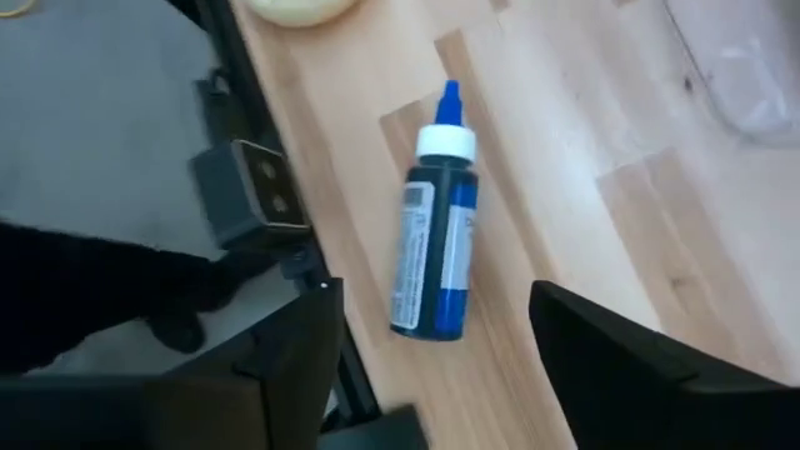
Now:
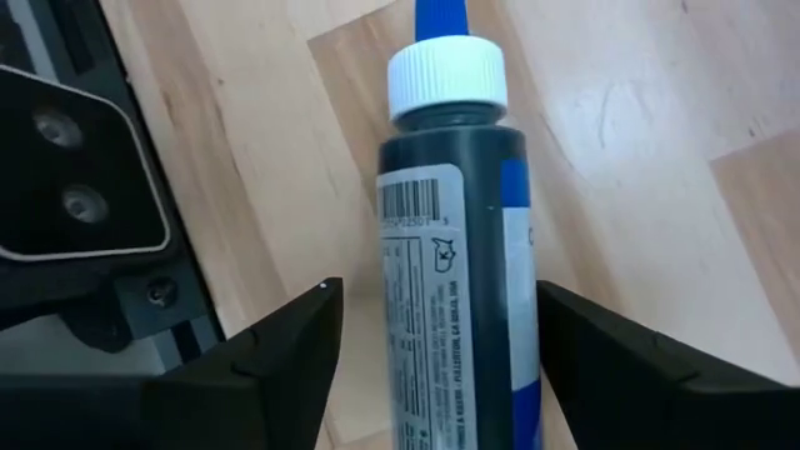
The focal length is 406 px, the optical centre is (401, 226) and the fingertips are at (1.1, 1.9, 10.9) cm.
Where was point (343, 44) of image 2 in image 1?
[396, 119]
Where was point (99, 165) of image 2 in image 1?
[280, 185]
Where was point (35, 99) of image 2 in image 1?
[258, 155]
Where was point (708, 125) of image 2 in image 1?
[593, 160]
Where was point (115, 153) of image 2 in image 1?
[283, 179]
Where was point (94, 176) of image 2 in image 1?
[279, 191]
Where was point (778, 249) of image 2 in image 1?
[630, 223]
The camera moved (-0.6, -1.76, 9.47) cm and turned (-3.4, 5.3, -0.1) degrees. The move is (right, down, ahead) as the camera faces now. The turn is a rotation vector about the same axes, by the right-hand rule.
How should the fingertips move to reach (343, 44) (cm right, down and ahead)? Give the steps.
Match in image 1: (396, 119)
Lens distortion: small
Without the rotation = (396, 119) rotated by (3.4, -5.3, 0.1) degrees = (358, 92)
Shift in y = 92 − 44 = 48 px
Pixels from centre = 92 − 226 = -134 px
Depth = (focal length × move down − pixels from centre × move ahead) / shift = (406 × (-1.76) − (-134) × 9.47) / 48 = (-714.56 − (-1268.98)) / 48 = 554.42 / 48 = 11.6 cm
Right of the camera = (x − centre x) × depth / focal length = (343 − 401) × 11.6 / 406 = -1.7 cm
Down from the camera = (y − centre y) × depth / focal length = (44 − 226) × 11.6 / 406 = -5.2 cm
From the fingertips = (right, down, depth) − fingertips = (-1.7, -5.2, 11.6) − (1.1, 1.9, 10.9) = (-2.8, -7.1, 0.7) cm
Between the fingers? no
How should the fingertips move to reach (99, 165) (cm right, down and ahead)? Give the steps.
Match in image 1: (280, 185)
Lens distortion: small
Without the rotation = (280, 185) rotated by (3.4, -5.3, 0.1) degrees = (237, 158)
Shift in x = 237 − 99 = 138 px
Pixels from centre = 237 − 401 = -164 px
Depth = (focal length × move right − pixels from centre × move ahead) / shift = (406 × (-0.6) − (-164) × 9.47) / 138 = (-243.6 − (-1553.08)) / 138 = 1309.48 / 138 = 9.5 cm
Right of the camera ≈ -7.2 cm
Down from the camera ≈ -1.5 cm
From the fingertips = (right, down, depth) − fingertips = (-7.2, -1.5, 9.5) − (1.1, 1.9, 10.9) = (-8.3, -3.4, -1.4) cm
Between the fingers? no
